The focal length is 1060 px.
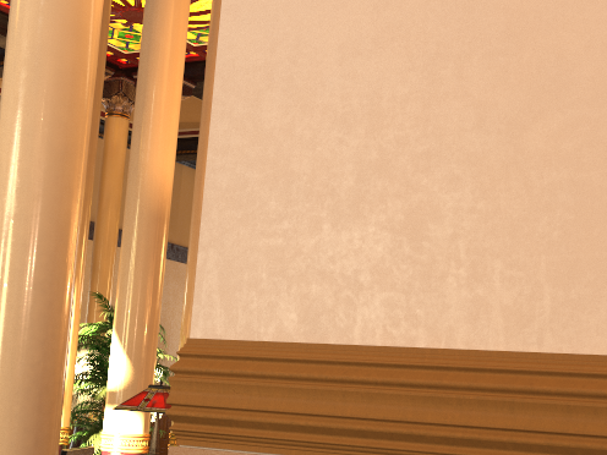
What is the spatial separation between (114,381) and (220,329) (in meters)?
6.55

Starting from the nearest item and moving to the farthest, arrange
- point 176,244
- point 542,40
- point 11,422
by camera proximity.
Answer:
point 542,40 → point 11,422 → point 176,244

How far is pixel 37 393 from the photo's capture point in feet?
13.8

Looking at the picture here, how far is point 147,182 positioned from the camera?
337 inches

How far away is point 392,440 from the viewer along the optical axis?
1749 mm

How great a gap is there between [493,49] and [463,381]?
556 mm

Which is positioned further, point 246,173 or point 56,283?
point 56,283

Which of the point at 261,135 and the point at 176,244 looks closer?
the point at 261,135

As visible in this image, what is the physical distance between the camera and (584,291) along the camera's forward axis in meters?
1.64

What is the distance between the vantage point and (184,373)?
1.99 m

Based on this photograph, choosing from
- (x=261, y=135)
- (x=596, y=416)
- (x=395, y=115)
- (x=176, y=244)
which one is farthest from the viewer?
(x=176, y=244)

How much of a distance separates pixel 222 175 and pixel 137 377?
6.49 meters

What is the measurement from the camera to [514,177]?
5.71ft

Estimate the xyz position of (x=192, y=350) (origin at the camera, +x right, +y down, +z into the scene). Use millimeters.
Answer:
(-200, 231, 2002)

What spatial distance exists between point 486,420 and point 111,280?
1501 cm

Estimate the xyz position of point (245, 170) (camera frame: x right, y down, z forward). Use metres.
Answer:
(-0.11, -0.10, 2.03)

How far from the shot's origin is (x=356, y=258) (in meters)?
1.87

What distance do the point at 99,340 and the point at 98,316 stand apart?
7.03 meters

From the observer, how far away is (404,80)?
1886 mm

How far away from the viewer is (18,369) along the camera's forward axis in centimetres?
418

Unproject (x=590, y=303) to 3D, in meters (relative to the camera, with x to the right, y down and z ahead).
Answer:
(0.45, 0.12, 1.63)

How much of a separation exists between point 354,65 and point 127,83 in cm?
1497

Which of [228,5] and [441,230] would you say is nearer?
[441,230]
